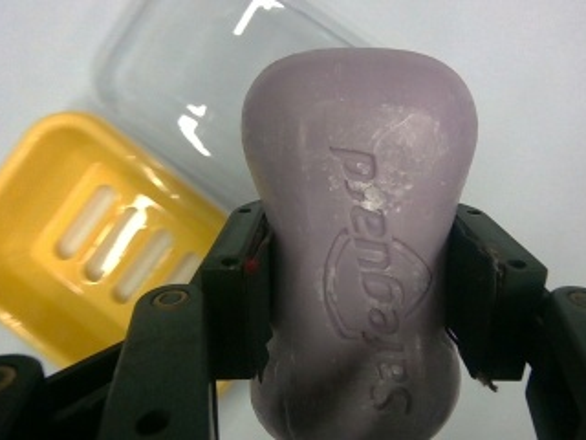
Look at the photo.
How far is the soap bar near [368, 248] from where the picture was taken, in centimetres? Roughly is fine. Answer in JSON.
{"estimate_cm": 7}
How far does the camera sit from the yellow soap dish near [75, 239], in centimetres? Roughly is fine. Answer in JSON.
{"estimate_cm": 20}
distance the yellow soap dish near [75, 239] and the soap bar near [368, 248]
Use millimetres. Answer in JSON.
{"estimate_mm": 171}
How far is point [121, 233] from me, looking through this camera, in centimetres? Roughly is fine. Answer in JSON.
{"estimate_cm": 20}
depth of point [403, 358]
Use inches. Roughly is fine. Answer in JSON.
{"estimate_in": 3}
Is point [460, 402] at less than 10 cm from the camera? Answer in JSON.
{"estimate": false}
